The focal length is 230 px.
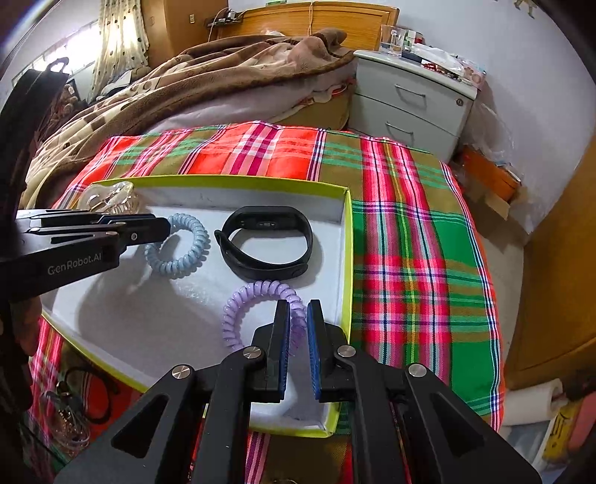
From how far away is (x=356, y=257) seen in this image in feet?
0.53

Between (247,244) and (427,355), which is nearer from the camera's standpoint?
(427,355)

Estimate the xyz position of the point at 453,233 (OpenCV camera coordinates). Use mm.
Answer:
(141, -15, 170)

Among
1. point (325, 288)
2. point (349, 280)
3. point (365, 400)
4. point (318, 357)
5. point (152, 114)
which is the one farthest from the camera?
point (152, 114)

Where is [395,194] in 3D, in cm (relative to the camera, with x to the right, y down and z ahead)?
(9.2, -5.2, 19.5)

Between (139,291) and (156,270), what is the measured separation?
0.02m

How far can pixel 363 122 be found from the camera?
2.297 ft

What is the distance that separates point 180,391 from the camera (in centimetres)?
5.4

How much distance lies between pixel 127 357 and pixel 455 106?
823 millimetres

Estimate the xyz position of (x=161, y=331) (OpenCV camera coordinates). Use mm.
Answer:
(-89, 54, 126)

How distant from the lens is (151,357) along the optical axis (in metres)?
0.12

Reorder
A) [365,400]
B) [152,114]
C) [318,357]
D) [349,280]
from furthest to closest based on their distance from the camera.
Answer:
1. [152,114]
2. [349,280]
3. [318,357]
4. [365,400]

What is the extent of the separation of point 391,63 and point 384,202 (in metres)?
0.62

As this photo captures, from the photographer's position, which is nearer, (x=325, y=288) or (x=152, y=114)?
(x=325, y=288)

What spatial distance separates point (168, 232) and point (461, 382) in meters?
0.24

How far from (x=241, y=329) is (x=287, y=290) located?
1.45 inches

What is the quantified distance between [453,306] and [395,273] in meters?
0.05

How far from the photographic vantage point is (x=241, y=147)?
0.23 m

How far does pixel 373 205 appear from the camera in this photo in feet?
0.62

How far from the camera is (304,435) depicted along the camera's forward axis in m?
0.07

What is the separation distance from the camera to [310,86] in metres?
0.55

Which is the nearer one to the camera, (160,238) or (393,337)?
(393,337)

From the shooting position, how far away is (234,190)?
17.1 cm
